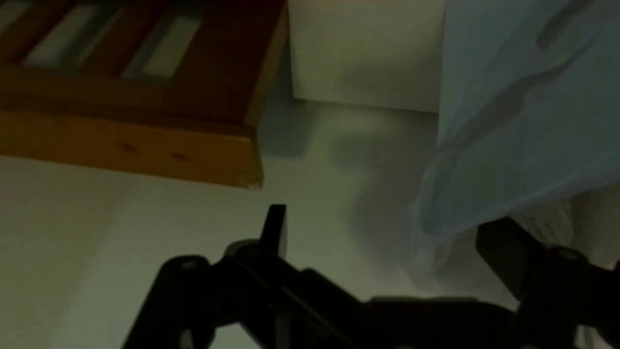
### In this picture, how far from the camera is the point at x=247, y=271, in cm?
10.5

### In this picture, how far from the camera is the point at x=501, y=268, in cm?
13.9

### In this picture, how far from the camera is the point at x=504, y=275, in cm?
13.5

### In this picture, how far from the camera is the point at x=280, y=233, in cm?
13.2

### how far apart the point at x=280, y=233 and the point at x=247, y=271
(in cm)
2.8

